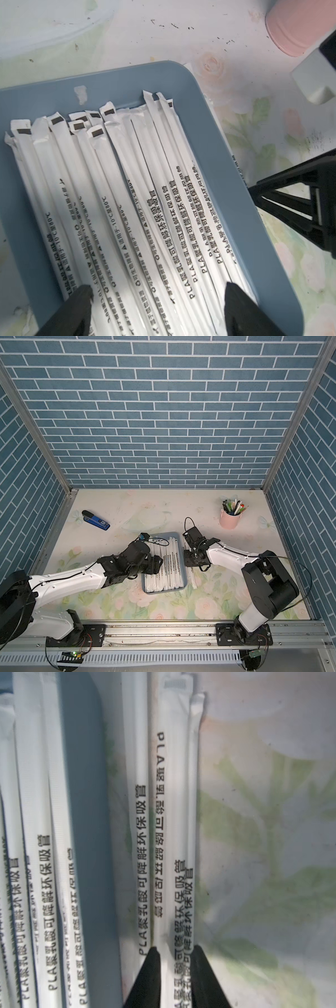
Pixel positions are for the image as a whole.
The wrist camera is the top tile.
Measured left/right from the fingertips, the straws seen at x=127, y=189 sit 2.8 centimeters left.
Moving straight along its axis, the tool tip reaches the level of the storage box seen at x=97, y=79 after 11.5 centimeters.
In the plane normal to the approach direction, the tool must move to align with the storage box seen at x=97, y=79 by 5.0 centimeters left and 8.7 centimeters up.
